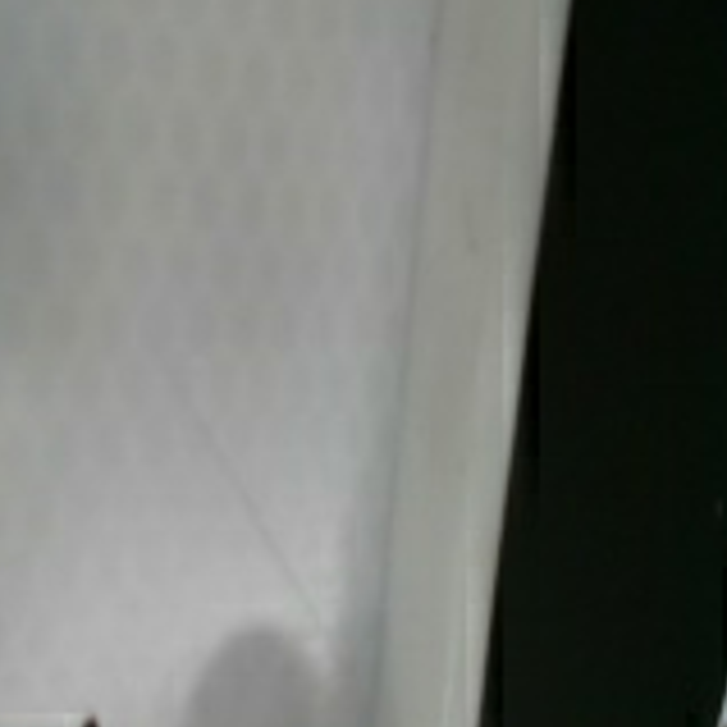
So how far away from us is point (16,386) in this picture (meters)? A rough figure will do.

0.11 metres

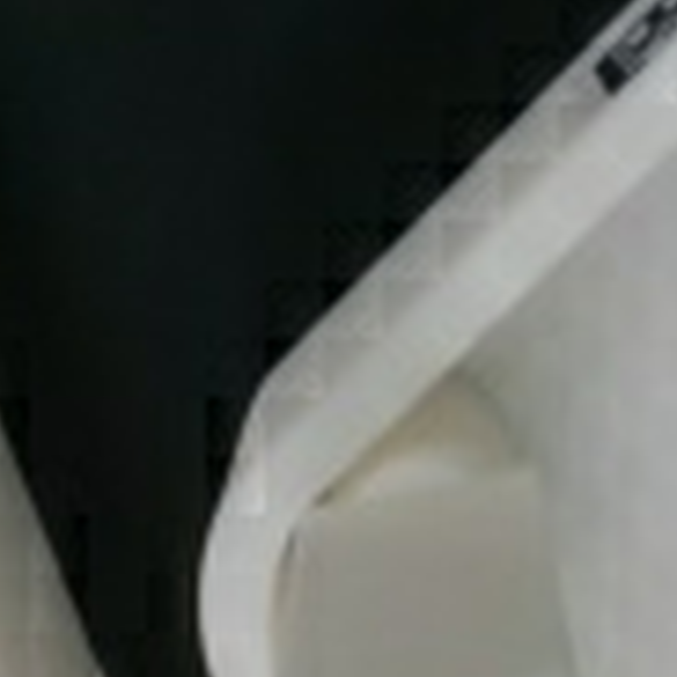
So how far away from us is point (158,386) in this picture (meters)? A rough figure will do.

0.18 metres

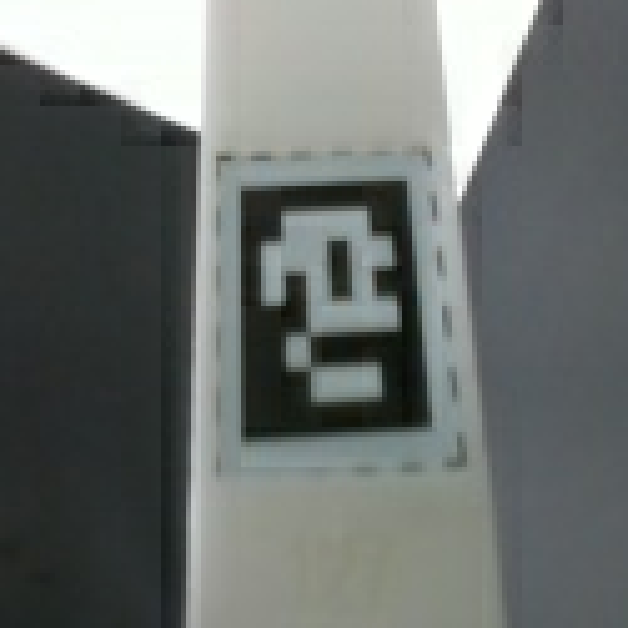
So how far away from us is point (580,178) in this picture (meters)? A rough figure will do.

0.22 metres

